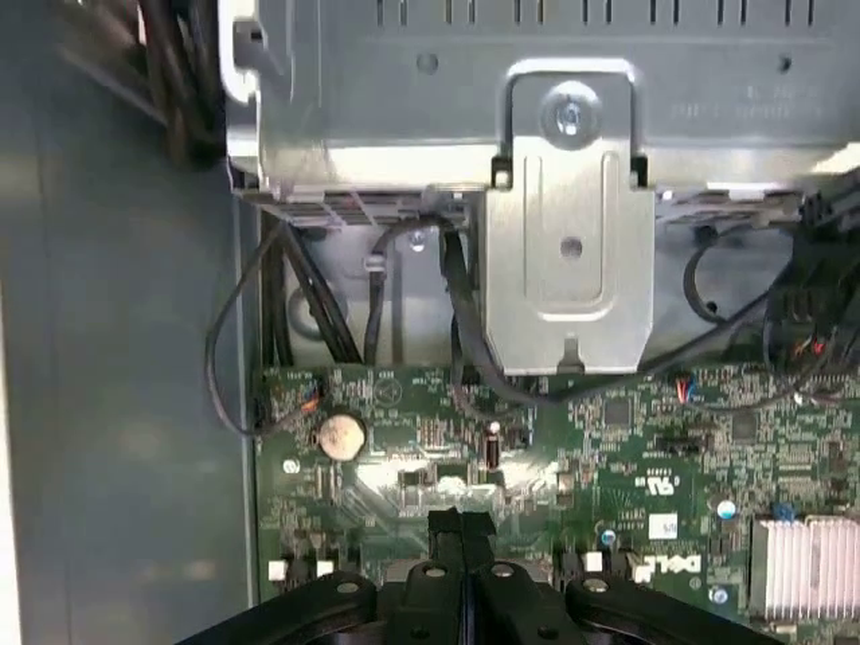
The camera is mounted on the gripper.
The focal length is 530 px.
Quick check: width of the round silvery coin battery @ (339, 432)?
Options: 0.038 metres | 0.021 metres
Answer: 0.021 metres
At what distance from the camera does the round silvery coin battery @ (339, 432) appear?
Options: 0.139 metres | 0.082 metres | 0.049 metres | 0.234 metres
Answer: 0.234 metres
